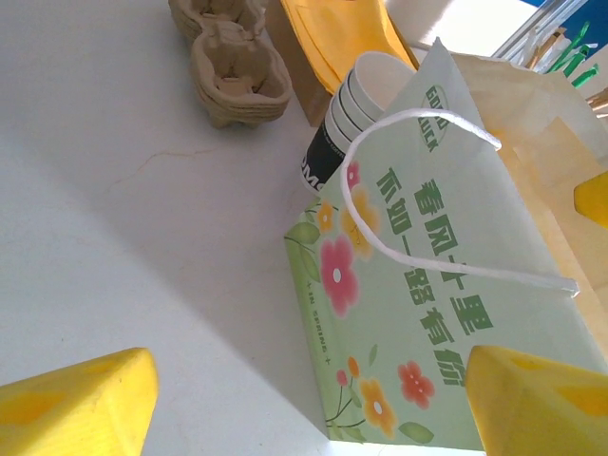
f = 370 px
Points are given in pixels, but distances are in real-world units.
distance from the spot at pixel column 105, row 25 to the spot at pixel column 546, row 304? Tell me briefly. Looks like 52.4 cm.
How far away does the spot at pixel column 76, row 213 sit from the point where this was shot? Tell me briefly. Roughly 33.7 cm from the viewpoint.
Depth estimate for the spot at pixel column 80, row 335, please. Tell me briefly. Maybe 29.8 cm.
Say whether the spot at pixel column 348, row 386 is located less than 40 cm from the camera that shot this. yep
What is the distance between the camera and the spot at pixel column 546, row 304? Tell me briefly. About 15.5 cm.
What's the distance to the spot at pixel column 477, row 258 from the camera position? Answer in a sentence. I'd estimate 18.4 cm.
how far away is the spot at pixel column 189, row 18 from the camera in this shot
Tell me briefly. 41.1 cm or so.
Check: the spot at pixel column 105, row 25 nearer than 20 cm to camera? nope
